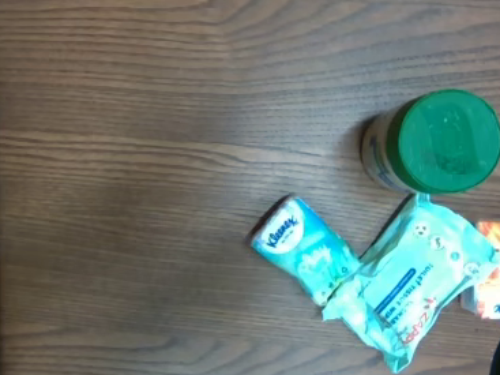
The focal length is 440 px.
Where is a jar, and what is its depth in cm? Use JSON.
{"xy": [431, 152], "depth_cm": 27.2}
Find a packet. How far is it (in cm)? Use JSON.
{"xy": [431, 257], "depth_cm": 33.1}
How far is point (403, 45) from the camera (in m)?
0.353
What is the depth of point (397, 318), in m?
0.328
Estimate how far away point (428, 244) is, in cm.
33.3
